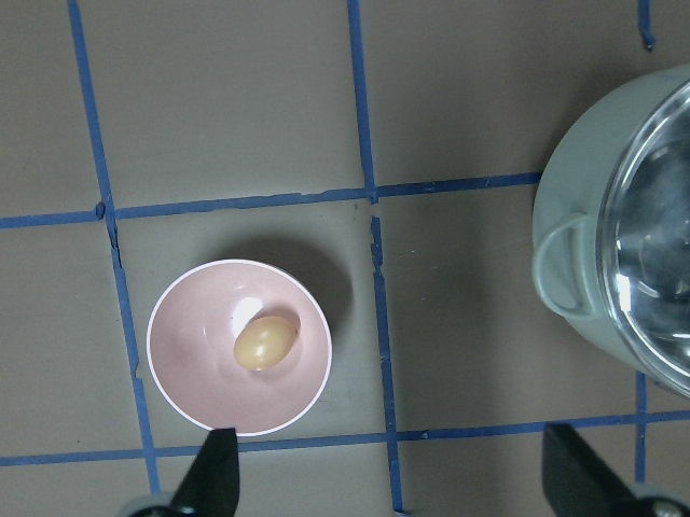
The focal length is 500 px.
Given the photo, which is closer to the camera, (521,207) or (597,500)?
(597,500)

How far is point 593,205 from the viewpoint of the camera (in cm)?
34.2

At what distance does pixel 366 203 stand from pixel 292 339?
0.456 ft

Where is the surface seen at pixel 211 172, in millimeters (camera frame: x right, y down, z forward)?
(-122, -79, 449)

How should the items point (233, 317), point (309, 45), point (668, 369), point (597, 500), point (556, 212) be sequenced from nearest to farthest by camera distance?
point (597, 500) → point (668, 369) → point (556, 212) → point (309, 45) → point (233, 317)

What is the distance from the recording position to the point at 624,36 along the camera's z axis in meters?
0.424

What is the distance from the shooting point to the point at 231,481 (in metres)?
0.138

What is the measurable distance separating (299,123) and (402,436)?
312 mm

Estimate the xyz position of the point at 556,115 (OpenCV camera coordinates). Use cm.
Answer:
(18.2, -12.6, 43.6)

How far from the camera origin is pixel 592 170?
36.0 centimetres

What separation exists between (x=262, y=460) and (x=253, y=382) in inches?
3.59

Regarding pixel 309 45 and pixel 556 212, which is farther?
pixel 309 45

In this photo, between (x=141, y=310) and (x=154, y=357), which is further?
(x=141, y=310)

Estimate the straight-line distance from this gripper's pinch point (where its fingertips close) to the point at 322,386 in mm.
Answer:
253

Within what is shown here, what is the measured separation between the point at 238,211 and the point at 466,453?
0.320m

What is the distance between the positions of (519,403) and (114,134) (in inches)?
17.69

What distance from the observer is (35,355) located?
48.1cm

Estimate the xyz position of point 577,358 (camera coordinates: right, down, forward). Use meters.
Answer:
(0.216, 0.092, 0.472)

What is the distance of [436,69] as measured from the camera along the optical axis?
431 millimetres

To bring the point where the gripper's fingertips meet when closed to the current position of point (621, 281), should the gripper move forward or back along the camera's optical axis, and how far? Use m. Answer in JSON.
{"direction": "forward", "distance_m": 0.174}

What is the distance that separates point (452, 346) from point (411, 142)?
0.193 m

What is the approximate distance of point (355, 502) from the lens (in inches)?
19.75

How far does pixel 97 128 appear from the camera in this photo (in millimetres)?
444

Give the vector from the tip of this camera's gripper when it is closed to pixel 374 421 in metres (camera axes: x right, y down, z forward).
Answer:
(0.014, 0.100, 0.326)

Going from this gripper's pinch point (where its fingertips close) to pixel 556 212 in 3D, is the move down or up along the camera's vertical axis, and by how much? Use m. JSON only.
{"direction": "up", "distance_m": 0.096}

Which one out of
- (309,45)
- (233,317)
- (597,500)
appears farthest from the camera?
(233,317)

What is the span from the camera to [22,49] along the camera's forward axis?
0.434 metres
